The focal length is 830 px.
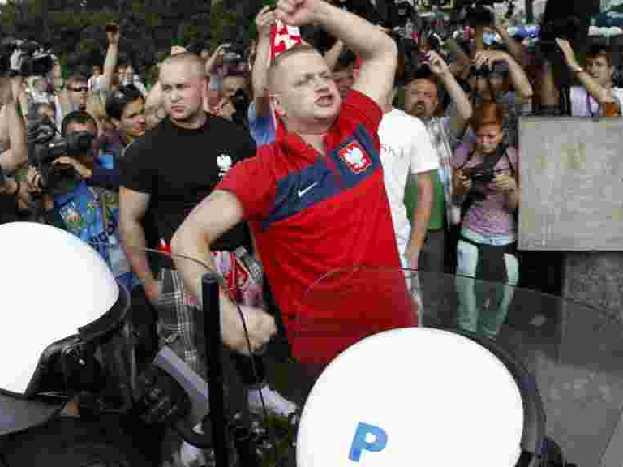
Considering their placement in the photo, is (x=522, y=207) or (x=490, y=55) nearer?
(x=522, y=207)

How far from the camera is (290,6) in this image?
2.69 metres

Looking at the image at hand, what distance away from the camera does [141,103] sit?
209 inches

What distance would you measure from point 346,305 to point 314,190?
3.41 feet

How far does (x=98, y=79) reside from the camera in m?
7.79

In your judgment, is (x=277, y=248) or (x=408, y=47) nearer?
(x=277, y=248)

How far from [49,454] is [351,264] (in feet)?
3.84

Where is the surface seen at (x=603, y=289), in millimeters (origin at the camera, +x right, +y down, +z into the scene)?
(1540, 293, 4378)

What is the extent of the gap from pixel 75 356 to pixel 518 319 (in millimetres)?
868

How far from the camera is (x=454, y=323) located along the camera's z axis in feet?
4.99

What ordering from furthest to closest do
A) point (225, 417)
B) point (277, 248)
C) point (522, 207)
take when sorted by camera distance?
point (522, 207), point (277, 248), point (225, 417)

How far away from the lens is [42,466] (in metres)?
1.66

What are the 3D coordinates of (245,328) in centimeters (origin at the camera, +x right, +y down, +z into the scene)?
(-12, 18, 155)

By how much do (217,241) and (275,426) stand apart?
111 cm

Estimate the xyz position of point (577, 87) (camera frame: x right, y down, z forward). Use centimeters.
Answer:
(167, -92, 523)

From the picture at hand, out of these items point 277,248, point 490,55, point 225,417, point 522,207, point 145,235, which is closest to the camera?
point 225,417

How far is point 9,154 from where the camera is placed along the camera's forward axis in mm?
4255

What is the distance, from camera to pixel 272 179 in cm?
250

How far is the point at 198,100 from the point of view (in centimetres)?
376

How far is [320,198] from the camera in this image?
260 centimetres

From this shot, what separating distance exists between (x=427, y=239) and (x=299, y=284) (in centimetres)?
195

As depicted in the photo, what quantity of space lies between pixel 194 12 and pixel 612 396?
3436 centimetres

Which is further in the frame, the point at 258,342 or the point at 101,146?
the point at 101,146
